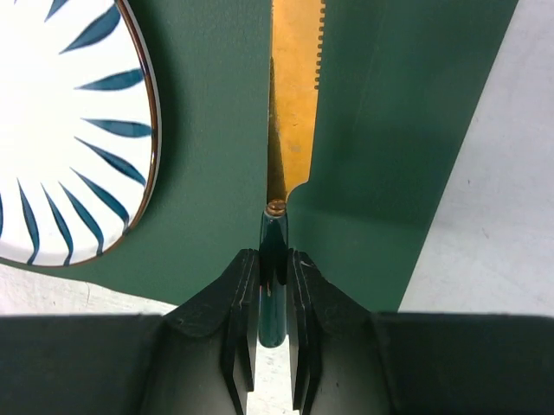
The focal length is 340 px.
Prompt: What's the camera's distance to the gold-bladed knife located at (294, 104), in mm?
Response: about 110 millimeters

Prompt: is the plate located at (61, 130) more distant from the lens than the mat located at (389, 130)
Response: yes

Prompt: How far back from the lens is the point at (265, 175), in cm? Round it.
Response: about 18 centimeters

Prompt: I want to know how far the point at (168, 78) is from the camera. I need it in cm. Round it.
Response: about 17 centimeters

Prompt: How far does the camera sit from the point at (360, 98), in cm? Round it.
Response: about 15 centimeters

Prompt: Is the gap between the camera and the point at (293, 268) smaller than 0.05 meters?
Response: no

